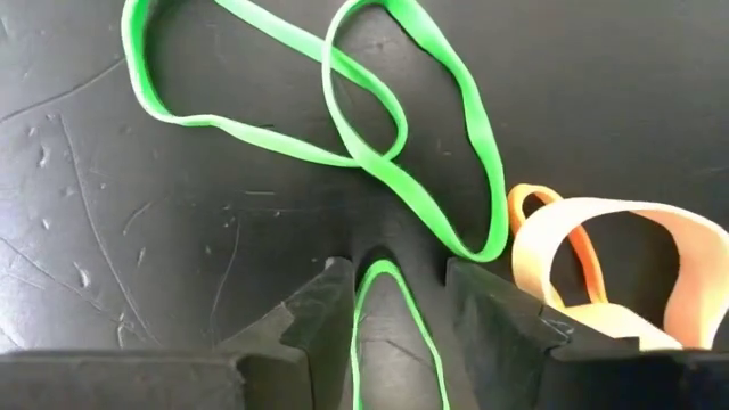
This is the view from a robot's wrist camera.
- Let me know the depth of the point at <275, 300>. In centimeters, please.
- 10.6 centimeters
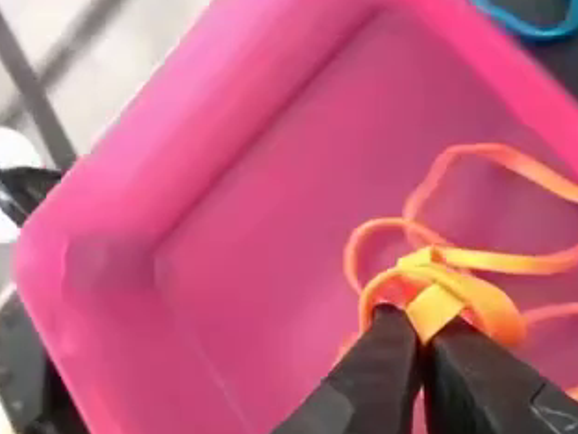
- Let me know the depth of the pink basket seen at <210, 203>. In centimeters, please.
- 27.6 centimeters
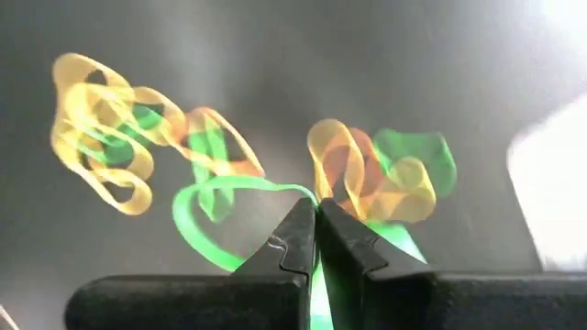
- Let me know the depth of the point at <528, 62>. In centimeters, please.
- 25.2 centimeters
